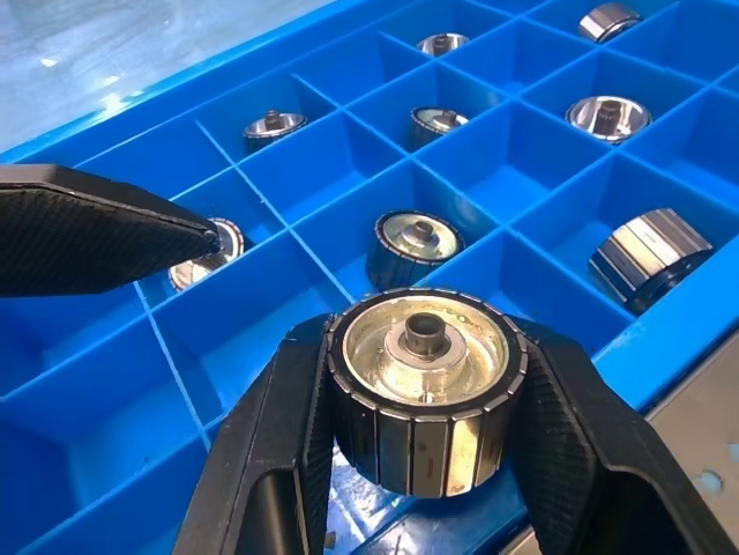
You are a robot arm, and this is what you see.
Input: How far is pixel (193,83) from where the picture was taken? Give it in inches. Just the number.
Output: 7.7
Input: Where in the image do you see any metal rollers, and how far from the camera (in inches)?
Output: (422,386), 2.9 inches
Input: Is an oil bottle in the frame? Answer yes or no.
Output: no
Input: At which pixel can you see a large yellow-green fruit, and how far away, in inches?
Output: not in frame
